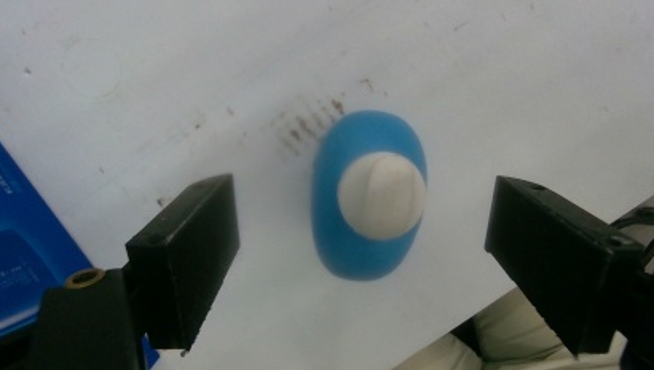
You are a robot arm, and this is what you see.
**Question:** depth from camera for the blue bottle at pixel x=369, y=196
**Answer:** ~11.9 centimeters

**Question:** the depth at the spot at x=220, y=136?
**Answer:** ~30.7 centimeters

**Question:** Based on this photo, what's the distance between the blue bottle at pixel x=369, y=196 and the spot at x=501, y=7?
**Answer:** ~28.5 centimeters

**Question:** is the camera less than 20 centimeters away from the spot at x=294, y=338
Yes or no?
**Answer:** no

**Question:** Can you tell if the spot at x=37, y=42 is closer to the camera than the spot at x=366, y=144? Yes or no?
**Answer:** no

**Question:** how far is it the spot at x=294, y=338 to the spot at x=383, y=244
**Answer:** ~22.5 centimeters

